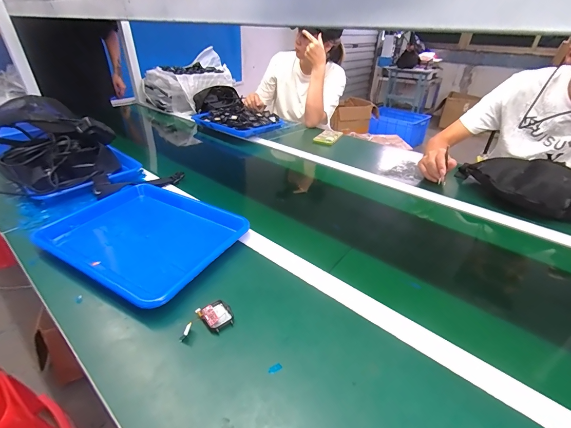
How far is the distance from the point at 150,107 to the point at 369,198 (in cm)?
115.3

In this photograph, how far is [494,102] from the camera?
0.888 m

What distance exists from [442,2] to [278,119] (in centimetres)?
91.7

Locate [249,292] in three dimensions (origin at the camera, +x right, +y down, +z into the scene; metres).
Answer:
(-0.058, 0.125, 0.464)

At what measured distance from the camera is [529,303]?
83.5 centimetres

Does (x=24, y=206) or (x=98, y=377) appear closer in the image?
(x=98, y=377)

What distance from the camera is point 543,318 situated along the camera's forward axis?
2.530 feet

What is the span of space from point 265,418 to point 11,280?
65.63 inches

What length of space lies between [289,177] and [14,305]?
131.3 centimetres

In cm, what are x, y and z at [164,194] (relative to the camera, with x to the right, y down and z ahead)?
(-27.0, -4.4, 64.8)

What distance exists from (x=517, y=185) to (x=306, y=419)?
26.97 inches

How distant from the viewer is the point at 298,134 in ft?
3.976

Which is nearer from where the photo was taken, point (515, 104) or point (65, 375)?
point (515, 104)

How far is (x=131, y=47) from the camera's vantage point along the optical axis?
1347mm

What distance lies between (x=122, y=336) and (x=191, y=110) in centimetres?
110.9

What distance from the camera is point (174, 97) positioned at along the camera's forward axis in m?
1.295

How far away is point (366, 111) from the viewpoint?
8.220ft

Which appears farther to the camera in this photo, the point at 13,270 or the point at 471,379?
the point at 13,270

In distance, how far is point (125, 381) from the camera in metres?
0.350

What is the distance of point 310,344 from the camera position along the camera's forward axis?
0.392 m

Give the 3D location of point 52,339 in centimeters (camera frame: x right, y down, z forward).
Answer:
(-76.1, 41.1, 94.8)

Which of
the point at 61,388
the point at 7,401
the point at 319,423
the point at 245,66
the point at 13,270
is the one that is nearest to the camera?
the point at 319,423

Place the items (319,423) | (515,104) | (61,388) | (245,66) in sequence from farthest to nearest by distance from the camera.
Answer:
1. (245,66)
2. (61,388)
3. (515,104)
4. (319,423)
